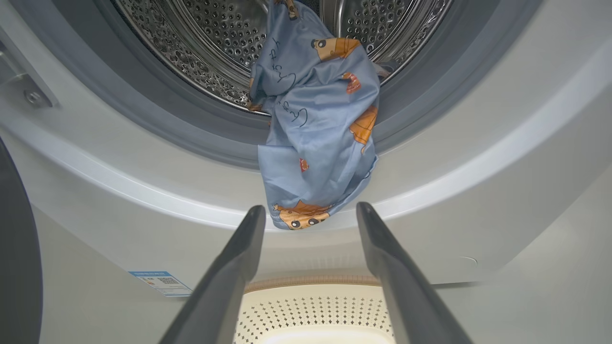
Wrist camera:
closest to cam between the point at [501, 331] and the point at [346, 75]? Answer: point at [346, 75]
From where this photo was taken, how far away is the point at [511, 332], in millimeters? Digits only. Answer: 401
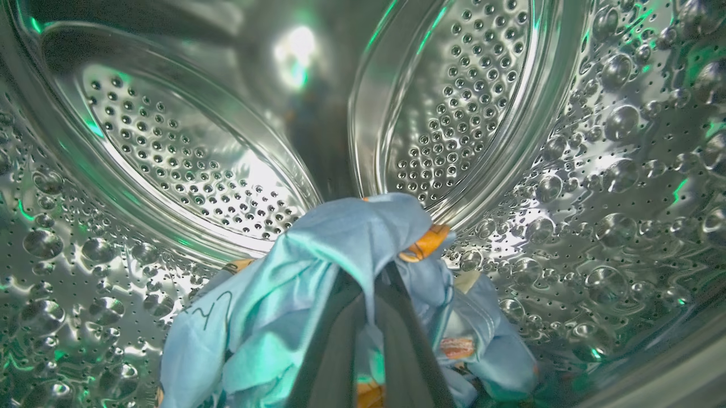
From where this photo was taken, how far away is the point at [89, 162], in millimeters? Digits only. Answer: 237
